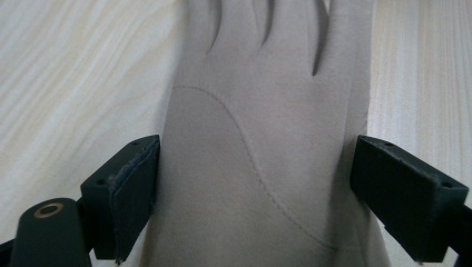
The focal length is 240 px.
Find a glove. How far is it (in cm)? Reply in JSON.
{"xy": [259, 208], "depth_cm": 8.9}
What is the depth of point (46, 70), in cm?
12.3
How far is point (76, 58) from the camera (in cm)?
12.7
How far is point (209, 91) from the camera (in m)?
0.10
